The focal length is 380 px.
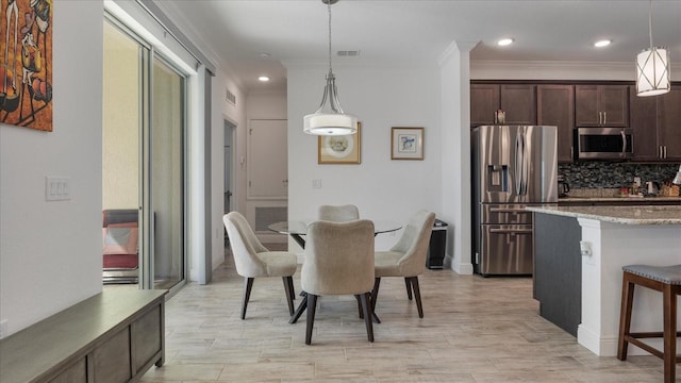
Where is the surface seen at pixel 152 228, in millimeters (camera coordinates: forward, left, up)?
(3240, 1603, -313)

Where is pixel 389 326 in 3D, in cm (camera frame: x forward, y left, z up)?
(285, -37, -101)

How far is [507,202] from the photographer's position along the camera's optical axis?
14.3 feet

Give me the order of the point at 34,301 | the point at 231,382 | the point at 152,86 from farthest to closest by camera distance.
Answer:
1. the point at 152,86
2. the point at 231,382
3. the point at 34,301

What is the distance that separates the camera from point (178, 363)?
7.44 ft

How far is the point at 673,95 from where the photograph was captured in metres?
4.99

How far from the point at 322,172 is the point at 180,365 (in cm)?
320

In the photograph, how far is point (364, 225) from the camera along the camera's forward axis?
2.42 metres

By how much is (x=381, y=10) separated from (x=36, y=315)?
3.38m

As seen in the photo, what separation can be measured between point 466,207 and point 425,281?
1009mm

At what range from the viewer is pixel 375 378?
2084 mm

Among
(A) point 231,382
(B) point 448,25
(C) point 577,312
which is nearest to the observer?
(A) point 231,382

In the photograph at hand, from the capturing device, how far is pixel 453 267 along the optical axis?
4715 mm

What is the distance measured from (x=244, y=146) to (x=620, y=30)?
5434 mm

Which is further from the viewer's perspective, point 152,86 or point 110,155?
point 152,86

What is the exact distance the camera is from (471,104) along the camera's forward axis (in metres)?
4.85

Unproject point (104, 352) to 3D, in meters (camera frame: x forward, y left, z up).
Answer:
(1.59, 0.99, -0.68)

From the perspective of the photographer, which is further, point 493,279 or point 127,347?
point 493,279

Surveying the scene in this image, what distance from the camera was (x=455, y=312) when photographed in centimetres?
317

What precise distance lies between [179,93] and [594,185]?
540 centimetres

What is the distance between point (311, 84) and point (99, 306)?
3.83m

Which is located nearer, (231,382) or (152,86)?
(231,382)

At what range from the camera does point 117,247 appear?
3021mm
